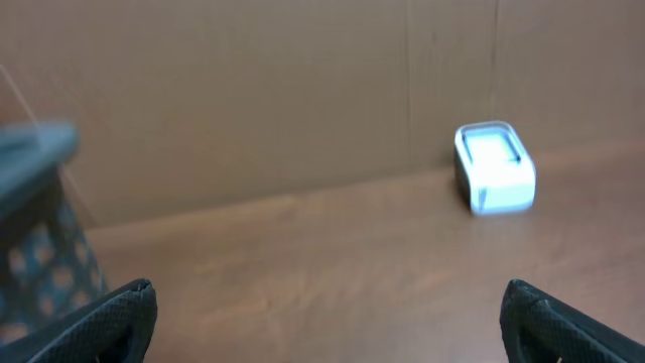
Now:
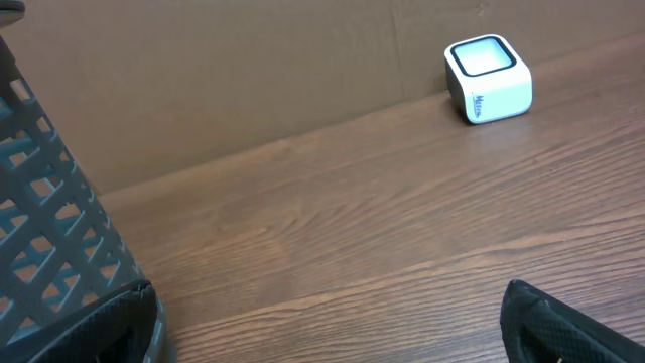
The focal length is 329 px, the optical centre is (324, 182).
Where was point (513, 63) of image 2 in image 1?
[519, 157]
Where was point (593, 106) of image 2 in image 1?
[591, 213]
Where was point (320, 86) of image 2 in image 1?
[332, 148]
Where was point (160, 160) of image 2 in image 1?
[162, 199]
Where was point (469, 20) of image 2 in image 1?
[480, 106]
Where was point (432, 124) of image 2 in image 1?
[437, 205]
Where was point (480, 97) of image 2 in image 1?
[485, 191]
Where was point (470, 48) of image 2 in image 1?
[479, 134]
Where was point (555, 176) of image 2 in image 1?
[554, 293]
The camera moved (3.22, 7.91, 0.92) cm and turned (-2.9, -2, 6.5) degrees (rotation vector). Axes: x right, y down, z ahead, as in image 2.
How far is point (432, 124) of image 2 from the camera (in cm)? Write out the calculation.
Match in image 1: (437, 205)
Lens distortion: small
Without the rotation = (437, 205) rotated by (2.9, 2, -6.5) degrees = (451, 175)
Parallax in y = 175 - 124 = 51 px
Pixels from centre = 175 - 182 = -7 px
Depth = (focal length * move down - pixels from centre * move ahead) / parallax = (329 * 7.91 - (-7) * 0.92) / 51 = (2602.39 - (-6.44)) / 51 = 2608.83 / 51 = 51.2 cm
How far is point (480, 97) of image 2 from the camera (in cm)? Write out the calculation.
Match in image 1: (485, 191)
Lens distortion: small
Without the rotation = (485, 191) rotated by (2.9, 2, -6.5) degrees = (499, 155)
Parallax in y = 155 - 97 = 58 px
Pixels from centre = 155 - 182 = -27 px
Depth = (focal length * move down - pixels from centre * move ahead) / parallax = (329 * 7.91 - (-27) * 0.92) / 58 = (2602.39 - (-24.84)) / 58 = 2627.23 / 58 = 45.3 cm
